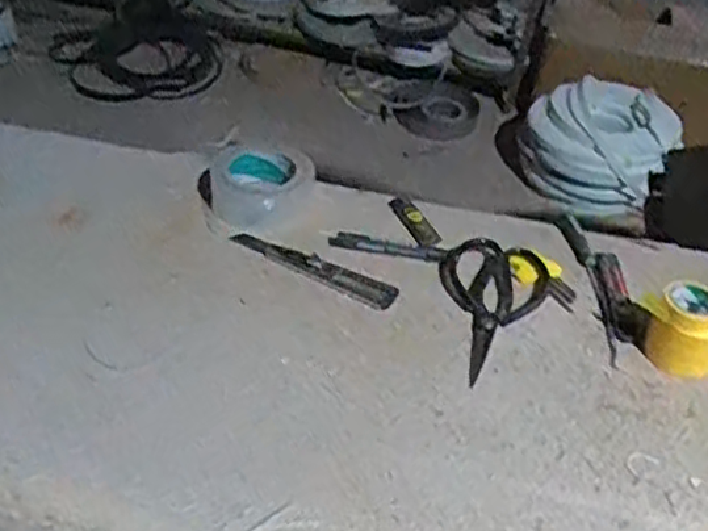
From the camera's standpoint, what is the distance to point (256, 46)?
260.2cm

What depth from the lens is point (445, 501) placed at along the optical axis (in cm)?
66.4

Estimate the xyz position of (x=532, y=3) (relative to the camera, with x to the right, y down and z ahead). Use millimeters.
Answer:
(570, -838, 2693)

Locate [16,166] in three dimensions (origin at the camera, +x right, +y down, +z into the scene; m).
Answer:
(-0.439, -0.129, 1.060)

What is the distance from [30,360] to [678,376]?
0.81m

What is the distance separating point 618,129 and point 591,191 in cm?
18.6

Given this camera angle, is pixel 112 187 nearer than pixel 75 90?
Yes

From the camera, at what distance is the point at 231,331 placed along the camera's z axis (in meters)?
0.81

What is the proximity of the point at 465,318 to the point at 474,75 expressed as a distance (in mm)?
2073

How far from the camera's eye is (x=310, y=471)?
686 millimetres

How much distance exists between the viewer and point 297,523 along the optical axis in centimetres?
64.8

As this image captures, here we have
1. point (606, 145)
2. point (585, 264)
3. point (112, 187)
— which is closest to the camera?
point (585, 264)

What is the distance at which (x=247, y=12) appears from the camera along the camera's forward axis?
97.91 inches

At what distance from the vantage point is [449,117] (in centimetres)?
279.3

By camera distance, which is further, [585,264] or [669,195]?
[669,195]

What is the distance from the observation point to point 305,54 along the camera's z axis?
2606 millimetres

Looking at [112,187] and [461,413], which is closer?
[461,413]

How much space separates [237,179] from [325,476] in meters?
0.38

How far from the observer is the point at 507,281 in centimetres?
86.3

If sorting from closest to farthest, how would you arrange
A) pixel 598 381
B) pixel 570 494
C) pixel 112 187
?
1. pixel 570 494
2. pixel 598 381
3. pixel 112 187

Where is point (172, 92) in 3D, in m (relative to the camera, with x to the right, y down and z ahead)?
(-0.553, -0.527, 2.513)

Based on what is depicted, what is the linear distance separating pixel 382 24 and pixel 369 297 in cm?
197.7

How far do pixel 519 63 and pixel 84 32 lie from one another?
138.7cm
